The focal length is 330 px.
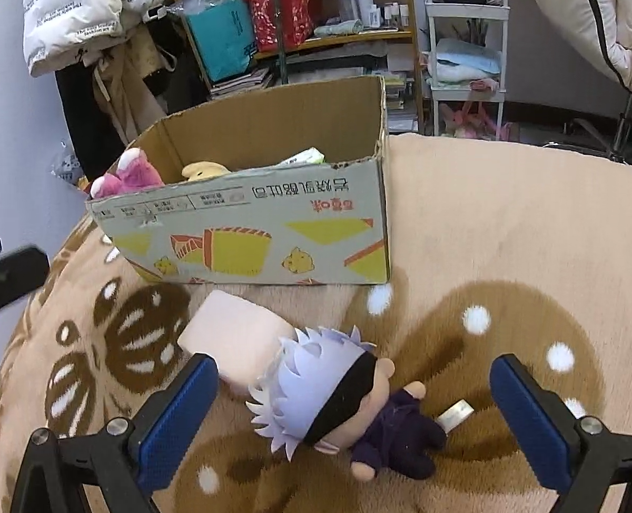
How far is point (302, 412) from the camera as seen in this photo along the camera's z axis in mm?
154

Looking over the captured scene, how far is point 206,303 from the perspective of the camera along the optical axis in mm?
221

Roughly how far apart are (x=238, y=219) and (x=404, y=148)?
236 mm

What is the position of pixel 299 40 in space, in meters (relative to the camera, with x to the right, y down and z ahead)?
(-0.066, -0.626, 0.797)

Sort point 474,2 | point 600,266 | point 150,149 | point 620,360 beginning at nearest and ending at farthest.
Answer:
point 620,360 → point 600,266 → point 150,149 → point 474,2

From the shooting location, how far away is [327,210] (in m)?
0.191

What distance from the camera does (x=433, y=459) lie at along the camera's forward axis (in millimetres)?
159

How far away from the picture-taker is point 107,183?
8.82 inches

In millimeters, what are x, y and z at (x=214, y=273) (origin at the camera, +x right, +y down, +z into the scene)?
(-85, 14, 262)

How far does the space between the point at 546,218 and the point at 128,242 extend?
0.374 m

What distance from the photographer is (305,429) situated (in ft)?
0.501

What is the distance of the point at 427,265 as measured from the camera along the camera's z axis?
0.245 m

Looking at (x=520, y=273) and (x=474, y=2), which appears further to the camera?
(x=474, y=2)

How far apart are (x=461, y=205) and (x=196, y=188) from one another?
22.5cm

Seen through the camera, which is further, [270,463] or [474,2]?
[474,2]

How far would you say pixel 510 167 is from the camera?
0.299 metres

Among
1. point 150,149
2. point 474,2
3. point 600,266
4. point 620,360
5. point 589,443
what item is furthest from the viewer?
point 474,2

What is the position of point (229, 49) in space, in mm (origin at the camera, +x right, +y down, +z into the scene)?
(-276, -613, 807)

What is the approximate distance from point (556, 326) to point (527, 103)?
1.204 m

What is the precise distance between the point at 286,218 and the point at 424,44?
87.8cm

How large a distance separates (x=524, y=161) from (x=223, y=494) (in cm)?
42.5

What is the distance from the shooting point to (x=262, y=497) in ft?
0.548

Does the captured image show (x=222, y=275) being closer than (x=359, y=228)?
No
